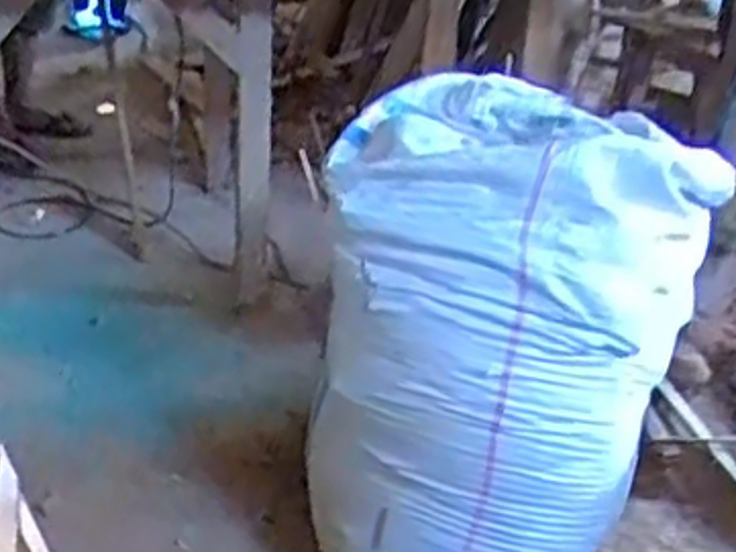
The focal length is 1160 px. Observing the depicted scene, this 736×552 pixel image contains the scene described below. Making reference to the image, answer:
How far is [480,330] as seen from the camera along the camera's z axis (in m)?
1.379

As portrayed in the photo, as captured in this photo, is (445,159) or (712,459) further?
(712,459)

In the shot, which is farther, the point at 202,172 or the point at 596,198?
the point at 202,172

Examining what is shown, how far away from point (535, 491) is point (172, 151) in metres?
1.484

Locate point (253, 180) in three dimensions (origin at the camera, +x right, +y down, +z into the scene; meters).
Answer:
(-0.233, -0.196, 2.352)

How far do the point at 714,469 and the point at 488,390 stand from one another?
0.704 metres

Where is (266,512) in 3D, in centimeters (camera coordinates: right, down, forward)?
(-16.2, 37.7, 182.9)

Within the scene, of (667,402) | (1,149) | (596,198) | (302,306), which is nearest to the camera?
(596,198)

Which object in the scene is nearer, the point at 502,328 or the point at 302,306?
the point at 502,328

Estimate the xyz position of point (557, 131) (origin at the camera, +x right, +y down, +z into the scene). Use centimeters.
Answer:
(22.5, -17.3, 141.4)

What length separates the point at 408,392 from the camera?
1451mm

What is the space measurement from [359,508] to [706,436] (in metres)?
0.712

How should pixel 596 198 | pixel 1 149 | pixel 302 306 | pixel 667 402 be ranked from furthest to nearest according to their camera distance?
pixel 1 149, pixel 302 306, pixel 667 402, pixel 596 198

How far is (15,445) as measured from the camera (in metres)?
1.842

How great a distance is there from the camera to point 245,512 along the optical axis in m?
1.855

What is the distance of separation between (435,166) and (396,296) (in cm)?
16.2

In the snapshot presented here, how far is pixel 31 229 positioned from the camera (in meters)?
2.589

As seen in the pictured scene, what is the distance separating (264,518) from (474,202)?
0.716 meters

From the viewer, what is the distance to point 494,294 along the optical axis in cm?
136.6

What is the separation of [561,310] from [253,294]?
837 mm

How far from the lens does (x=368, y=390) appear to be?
4.837 ft

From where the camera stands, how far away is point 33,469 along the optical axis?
180.3 cm

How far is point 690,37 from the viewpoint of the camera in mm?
2434
